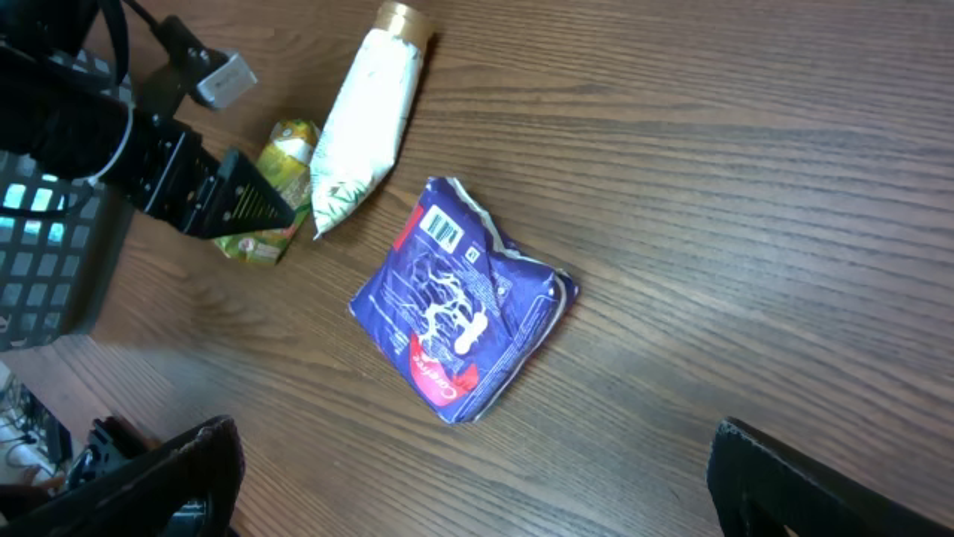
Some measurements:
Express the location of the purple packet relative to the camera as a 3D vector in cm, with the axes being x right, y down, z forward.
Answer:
(-0.6, 2.5, 31.7)
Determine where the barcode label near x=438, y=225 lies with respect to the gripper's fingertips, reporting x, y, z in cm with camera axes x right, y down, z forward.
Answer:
(-2.3, -6.2, 23.7)
